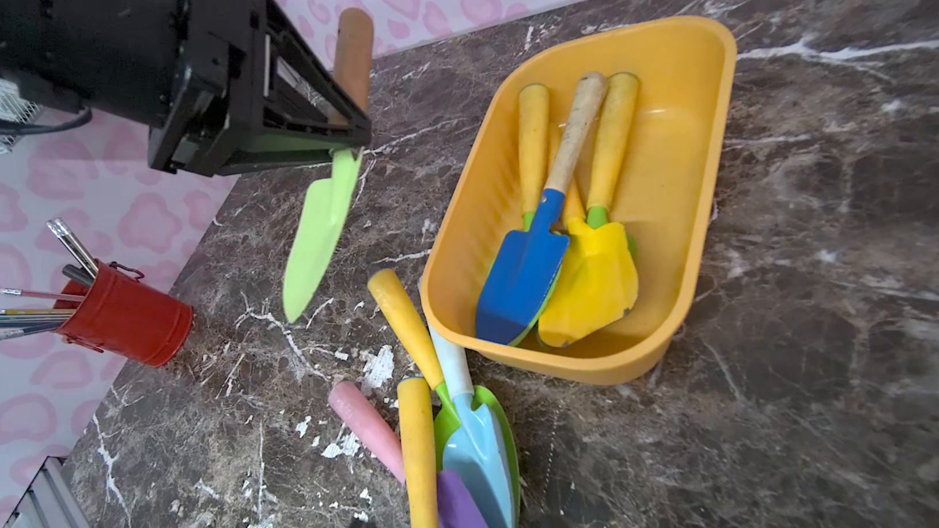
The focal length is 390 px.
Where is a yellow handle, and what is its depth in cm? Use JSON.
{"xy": [383, 285], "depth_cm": 30.8}
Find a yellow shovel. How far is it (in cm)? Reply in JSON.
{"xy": [595, 295], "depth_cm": 24.8}
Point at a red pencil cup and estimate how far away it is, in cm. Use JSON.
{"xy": [130, 321], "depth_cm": 47.9}
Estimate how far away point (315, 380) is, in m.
0.377
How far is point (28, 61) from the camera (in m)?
0.139
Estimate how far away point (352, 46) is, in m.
0.240
